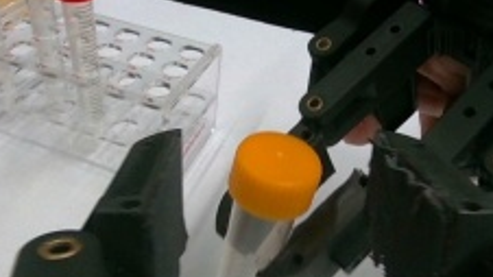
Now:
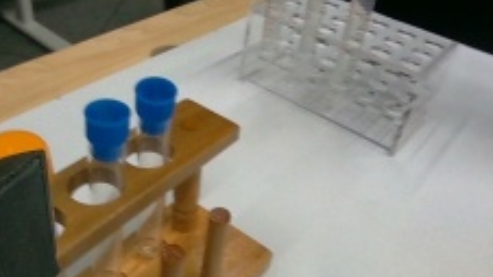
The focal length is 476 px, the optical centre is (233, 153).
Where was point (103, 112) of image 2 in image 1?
out of view
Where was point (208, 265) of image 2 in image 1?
out of view
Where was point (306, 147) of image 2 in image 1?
[61, 210]
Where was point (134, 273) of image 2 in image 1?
out of view
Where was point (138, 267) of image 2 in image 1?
out of view
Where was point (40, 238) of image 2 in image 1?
on the gripper
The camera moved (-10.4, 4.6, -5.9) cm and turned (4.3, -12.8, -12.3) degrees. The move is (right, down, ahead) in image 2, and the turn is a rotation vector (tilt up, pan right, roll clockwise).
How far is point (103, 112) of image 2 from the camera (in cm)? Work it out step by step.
Match in image 1: out of view, so can't triangulate
Estimated depth ≈ 16.9 cm
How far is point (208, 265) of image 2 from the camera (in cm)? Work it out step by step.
Match in image 1: out of view, so can't triangulate
Estimated depth ≈ 22.1 cm
